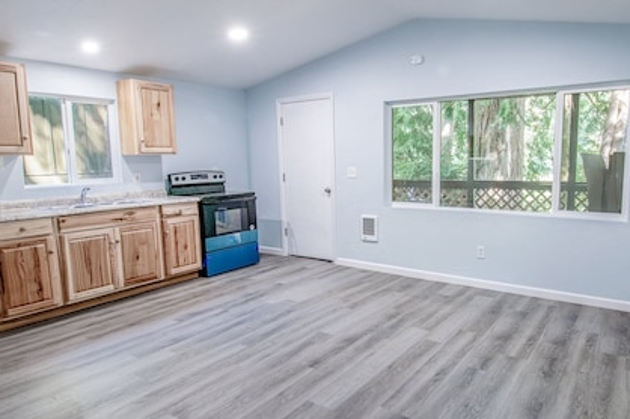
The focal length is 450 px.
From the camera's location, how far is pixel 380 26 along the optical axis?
457cm

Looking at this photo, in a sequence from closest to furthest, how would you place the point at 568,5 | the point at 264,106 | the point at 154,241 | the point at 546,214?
the point at 568,5 → the point at 546,214 → the point at 154,241 → the point at 264,106

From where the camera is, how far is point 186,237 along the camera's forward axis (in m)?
4.98

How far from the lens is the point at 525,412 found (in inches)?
88.2

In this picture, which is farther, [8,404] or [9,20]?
[9,20]

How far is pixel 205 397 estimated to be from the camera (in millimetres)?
2605

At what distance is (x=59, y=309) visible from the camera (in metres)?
4.09

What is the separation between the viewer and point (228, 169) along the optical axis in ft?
19.9

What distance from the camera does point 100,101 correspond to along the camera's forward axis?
16.0ft

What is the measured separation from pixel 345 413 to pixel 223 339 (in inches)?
52.2

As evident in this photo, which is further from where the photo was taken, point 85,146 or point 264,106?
point 264,106

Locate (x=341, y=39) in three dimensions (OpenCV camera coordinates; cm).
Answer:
(30, -182, 481)

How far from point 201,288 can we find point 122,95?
215 centimetres

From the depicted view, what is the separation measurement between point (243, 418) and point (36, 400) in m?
1.23

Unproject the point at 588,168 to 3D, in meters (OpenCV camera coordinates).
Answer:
(2.38, -0.36, 3.64)

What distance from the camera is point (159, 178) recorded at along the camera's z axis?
5303 millimetres

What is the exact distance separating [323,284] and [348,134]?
5.72ft

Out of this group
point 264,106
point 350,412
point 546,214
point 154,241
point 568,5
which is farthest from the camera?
point 264,106

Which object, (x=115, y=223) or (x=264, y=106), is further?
(x=264, y=106)

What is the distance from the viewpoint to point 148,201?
4852 mm

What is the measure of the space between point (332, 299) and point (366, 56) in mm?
2658

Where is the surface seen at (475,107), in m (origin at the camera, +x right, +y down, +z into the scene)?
(1.60, -1.01, 4.29)

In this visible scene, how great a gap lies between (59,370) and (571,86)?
441 centimetres
